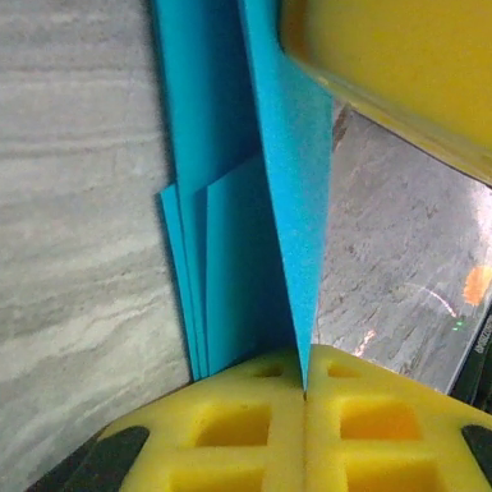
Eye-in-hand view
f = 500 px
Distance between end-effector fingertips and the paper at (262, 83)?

Approximately 2.3 inches.

